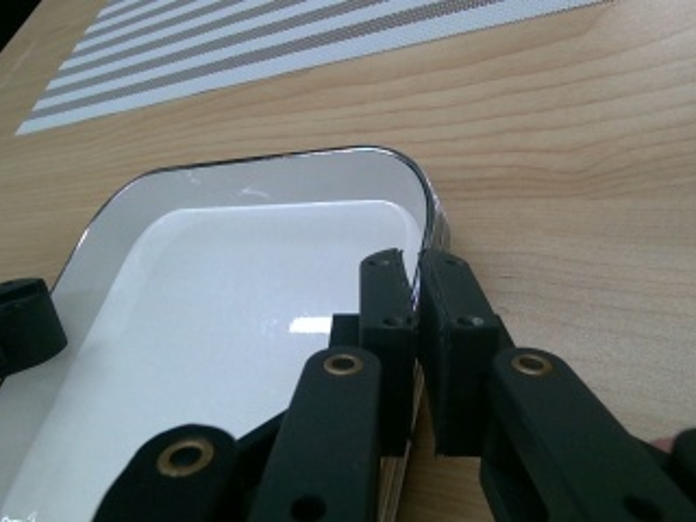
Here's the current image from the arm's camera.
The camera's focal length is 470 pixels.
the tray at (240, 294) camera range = 17.8 centimeters
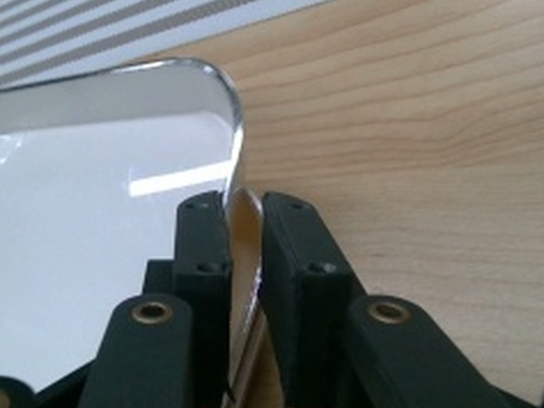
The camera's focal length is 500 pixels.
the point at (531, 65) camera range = 15.6 centimeters
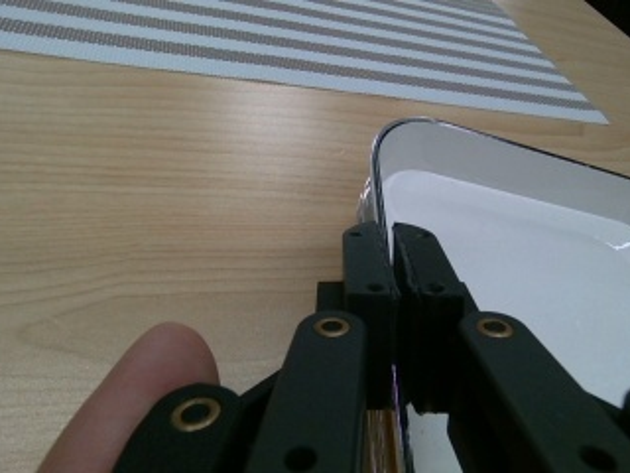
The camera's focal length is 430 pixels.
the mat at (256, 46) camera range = 23.3 centimeters
